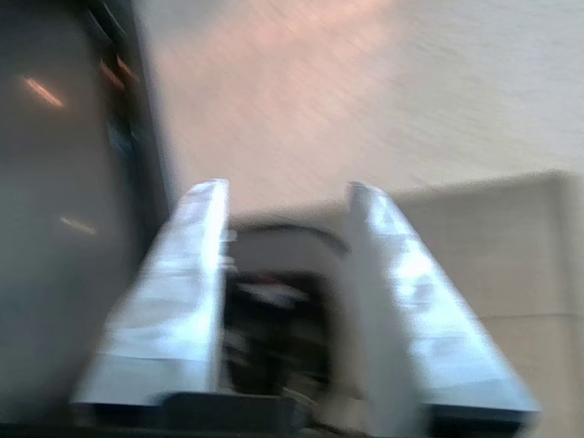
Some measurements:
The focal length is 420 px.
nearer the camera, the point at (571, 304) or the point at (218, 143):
The point at (571, 304).
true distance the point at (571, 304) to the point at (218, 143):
30.6 cm.
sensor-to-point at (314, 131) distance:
36.3 cm.
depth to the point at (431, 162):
33.8 cm.
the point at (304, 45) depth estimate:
36.1 cm.
